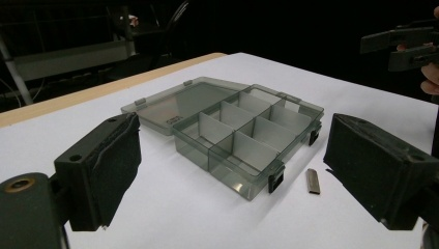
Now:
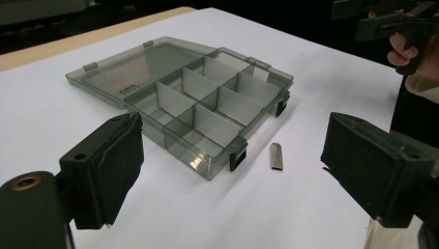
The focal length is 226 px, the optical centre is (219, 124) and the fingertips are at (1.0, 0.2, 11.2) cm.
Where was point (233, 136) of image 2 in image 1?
[271, 159]
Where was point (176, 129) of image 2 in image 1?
[219, 152]
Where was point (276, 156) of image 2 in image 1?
[312, 181]
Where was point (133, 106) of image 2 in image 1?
[181, 132]
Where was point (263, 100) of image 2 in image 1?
[296, 129]
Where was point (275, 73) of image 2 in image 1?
[306, 105]
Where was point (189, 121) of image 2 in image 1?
[229, 148]
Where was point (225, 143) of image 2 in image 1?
[262, 167]
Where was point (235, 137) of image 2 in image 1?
[273, 160]
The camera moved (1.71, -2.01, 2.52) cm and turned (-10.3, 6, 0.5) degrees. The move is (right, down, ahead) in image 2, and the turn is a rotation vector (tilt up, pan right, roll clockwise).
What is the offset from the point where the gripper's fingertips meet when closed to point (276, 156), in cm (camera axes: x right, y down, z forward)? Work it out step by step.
In image 1: (312, 181)
Lens distortion: small
With the camera's turn undone = (312, 181) rotated by (10.3, -6, -0.5) degrees = (284, 137)
Shift in y = 137 - 156 = -19 px
Pixels from centre = 137 - 124 = 13 px
Depth = (focal length · move down - pixels from centre · move ahead) / shift = (226 · (-2.01) - 13 · 2.52) / (-19) = (-454.26 - 32.76) / (-19) = -487.02 / (-19) = 25.6 cm
Right of the camera = (x - centre x) · depth / focal length = (276 - 219) · 25.6 / 226 = 6.5 cm
Down from the camera = (y - centre y) · depth / focal length = (156 - 124) · 25.6 / 226 = 3.6 cm
From the fingertips = (right, down, depth) - fingertips = (6.5, 3.6, 25.6) - (1.0, 0.2, 11.2) = (5.5, 3.4, 14.4) cm
Between the fingers? no
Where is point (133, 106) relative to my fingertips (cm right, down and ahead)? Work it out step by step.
In image 1: (181, 132)
Lens distortion: small
With the camera's turn undone = (181, 132) rotated by (10.3, -6, -0.5) degrees = (155, 91)
Shift in x = 155 - 133 = 22 px
Pixels from centre = 155 - 219 = -64 px
Depth = (focal length · move right - pixels from centre · move ahead) / shift = (226 · 1.71 - (-64) · 2.52) / 22 = (386.46 - (-161.28)) / 22 = 547.74 / 22 = 24.9 cm
Right of the camera = (x - centre x) · depth / focal length = (133 - 219) · 24.9 / 226 = -9.5 cm
Down from the camera = (y - centre y) · depth / focal length = (106 - 124) · 24.9 / 226 = -2.0 cm
From the fingertips = (right, down, depth) - fingertips = (-9.5, -2.0, 24.9) - (1.0, 0.2, 11.2) = (-10.5, -2.2, 13.7) cm
Between the fingers? no
